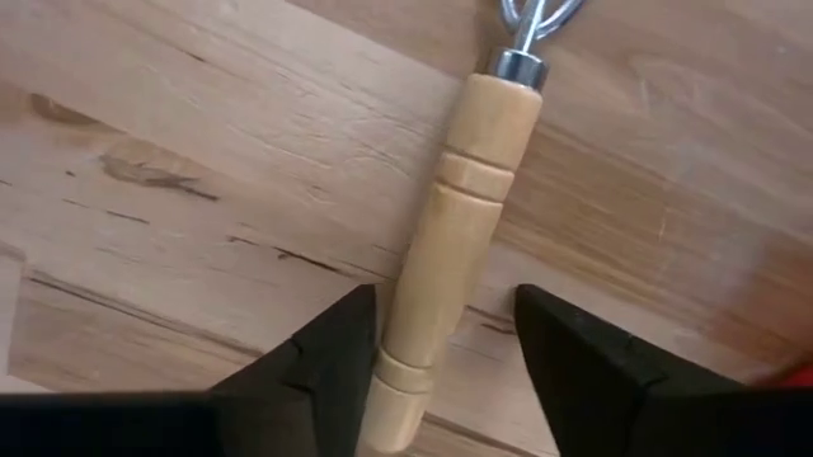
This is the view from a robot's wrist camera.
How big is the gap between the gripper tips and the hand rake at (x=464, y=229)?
2.5 centimetres
